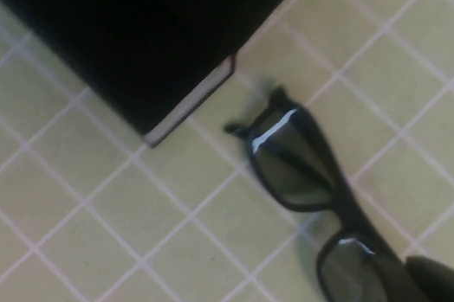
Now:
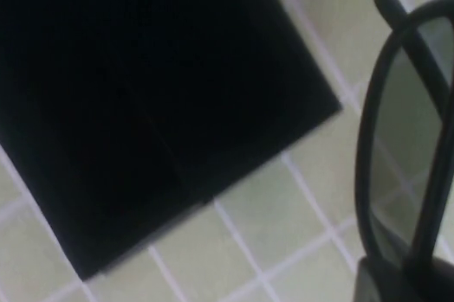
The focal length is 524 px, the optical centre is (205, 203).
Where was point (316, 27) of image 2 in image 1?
out of view
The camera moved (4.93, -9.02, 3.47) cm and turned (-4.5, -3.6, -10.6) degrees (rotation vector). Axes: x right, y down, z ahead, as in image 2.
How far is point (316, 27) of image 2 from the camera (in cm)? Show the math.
In image 1: out of view, so can't triangulate
Estimated depth ≈ 24.7 cm
